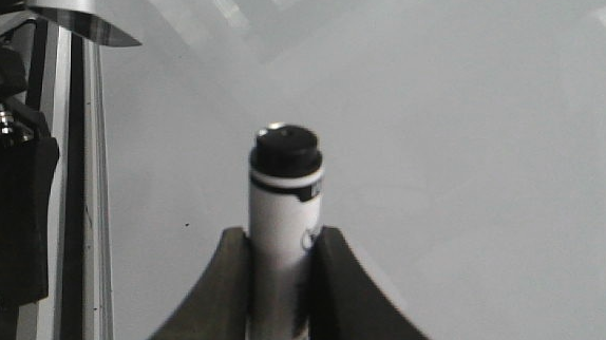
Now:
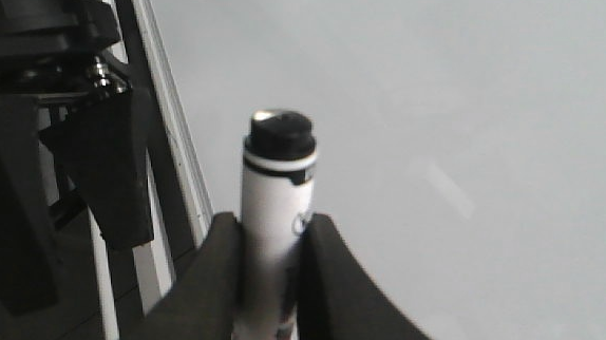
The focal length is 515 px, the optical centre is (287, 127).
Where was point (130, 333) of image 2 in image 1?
on the gripper
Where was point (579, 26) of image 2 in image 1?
[508, 107]
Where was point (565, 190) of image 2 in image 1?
[478, 282]
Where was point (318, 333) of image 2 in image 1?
on the gripper
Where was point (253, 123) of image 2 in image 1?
moved
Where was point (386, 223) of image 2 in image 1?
hidden
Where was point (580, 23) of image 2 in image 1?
[509, 103]
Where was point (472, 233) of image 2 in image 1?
hidden
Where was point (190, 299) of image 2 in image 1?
on the gripper
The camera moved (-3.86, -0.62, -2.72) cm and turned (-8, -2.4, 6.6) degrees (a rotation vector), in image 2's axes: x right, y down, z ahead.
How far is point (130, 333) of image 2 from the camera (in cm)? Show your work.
Match in image 1: it moves with the camera, so can't triangulate
Depth by eye: about 7.4 cm
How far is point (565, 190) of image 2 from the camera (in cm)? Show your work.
Match in image 1: (478, 282)
Lens distortion: small
With the camera's turn undone = (478, 282) rotated by (8, 2.4, -6.6) degrees = (509, 185)
Disparity in x = 509 - 565 = -56 px
Pixels from centre = 509 - 287 = 222 px
Depth = (focal length * move right - pixels from centre * move ahead) / disparity = (515 * (-3.86) - 222 * (-2.72)) / (-56) = (-1987.9 - (-603.84)) / (-56) = -1384.06 / (-56) = 24.7 cm
